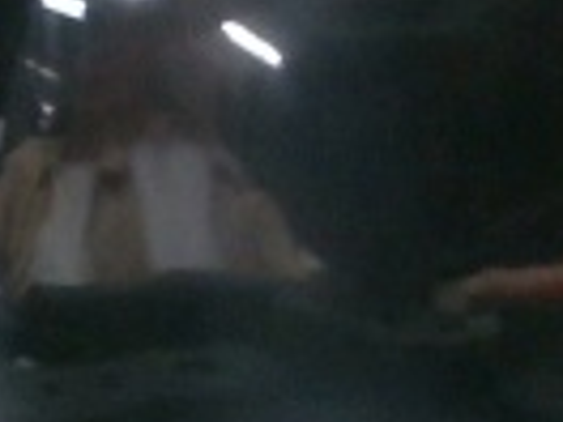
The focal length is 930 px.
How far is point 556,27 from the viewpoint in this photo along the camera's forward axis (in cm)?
4.9

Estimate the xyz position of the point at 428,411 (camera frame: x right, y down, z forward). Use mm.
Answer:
(9, 12, 56)

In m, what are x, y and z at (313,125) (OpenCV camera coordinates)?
(0.002, -0.004, 0.049)

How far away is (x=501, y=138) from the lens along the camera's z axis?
0.164ft

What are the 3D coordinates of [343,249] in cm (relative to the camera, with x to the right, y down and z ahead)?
(0.3, 0.2, 5.1)

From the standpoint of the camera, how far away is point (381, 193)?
50 mm

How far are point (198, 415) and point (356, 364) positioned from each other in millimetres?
10

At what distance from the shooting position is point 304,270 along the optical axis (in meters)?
0.051

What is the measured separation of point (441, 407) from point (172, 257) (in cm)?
1.8

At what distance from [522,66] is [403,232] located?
0.011 metres

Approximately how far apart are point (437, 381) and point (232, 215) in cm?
1.6

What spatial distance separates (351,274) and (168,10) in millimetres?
17

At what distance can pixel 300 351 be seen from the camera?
0.054 metres

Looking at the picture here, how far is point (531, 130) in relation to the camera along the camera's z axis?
0.165 feet

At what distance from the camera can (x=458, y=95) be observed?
4.9cm

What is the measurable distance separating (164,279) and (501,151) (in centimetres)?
2.0

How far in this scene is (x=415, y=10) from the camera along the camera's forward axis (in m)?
0.048

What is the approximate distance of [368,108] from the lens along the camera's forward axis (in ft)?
0.159
